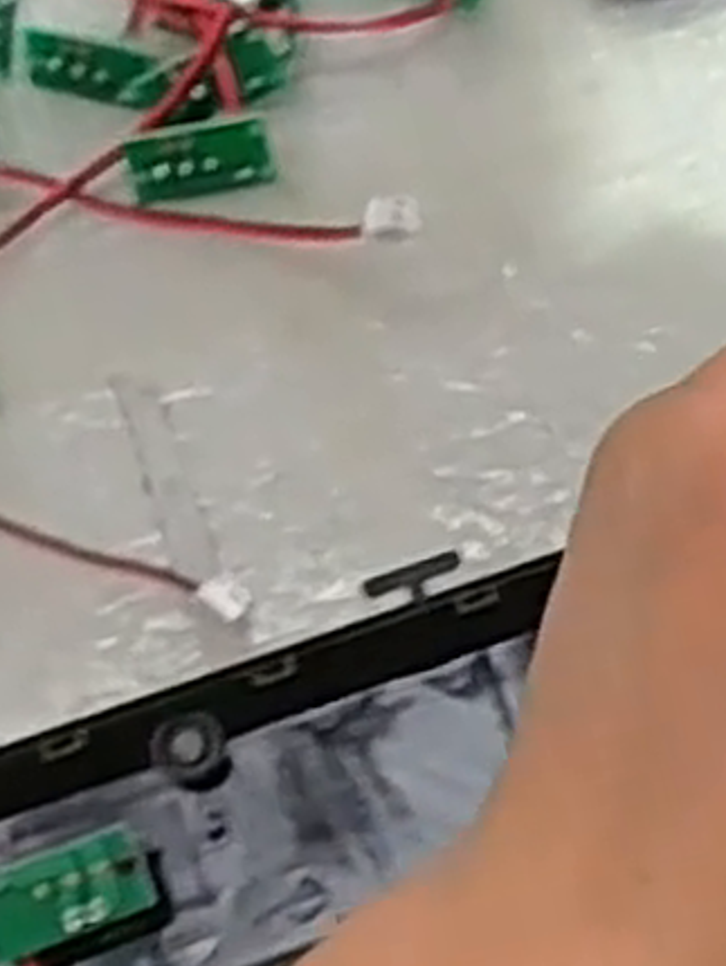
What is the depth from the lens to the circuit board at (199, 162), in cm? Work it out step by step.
Opposite edges: (127, 175), (271, 146)
True size across the view ≈ 2.9 cm
Size in the image = √((271 − 127)² + (175 − 146)²) = 147 px
Focal length ≈ 1710 px
Depth = focal length × true size / size in the image = 1710 × 2.9 / 147 = 33.7 cm
